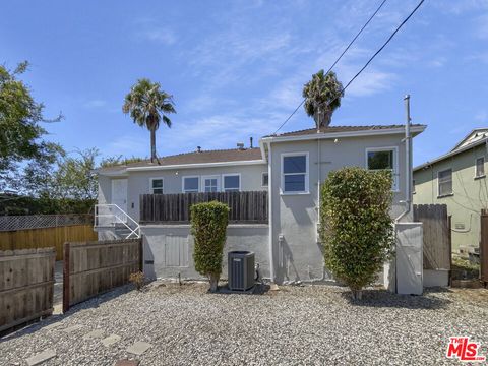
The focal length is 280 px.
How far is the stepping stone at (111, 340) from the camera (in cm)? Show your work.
Endpoints: (103, 345), (120, 336)
Physical span ≈ 31.9 cm
Span in the image = √((120 - 103)² + (345 - 336)²) = 19 px
Depth = focal length · physical span / span in the image = 280 · 31.9 / 19 = 470.1 cm
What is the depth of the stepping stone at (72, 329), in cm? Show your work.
Endpoints: (63, 331), (83, 325)
Physical span ≈ 39.1 cm
Span in the image = √((83 - 63)² + (331 - 325)²) = 21 px
Depth = focal length · physical span / span in the image = 280 · 39.1 / 21 = 521.3 cm
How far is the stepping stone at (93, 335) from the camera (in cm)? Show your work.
Endpoints: (83, 336), (104, 332)
Physical span ≈ 38.1 cm
Span in the image = √((104 - 83)² + (336 - 332)²) = 21 px
Depth = focal length · physical span / span in the image = 280 · 38.1 / 21 = 508.0 cm
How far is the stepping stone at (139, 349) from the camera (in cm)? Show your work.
Endpoints: (126, 351), (151, 345)
Physical span ≈ 40.4 cm
Span in the image = √((151 - 126)² + (351 - 345)²) = 26 px
Depth = focal length · physical span / span in the image = 280 · 40.4 / 26 = 435.1 cm
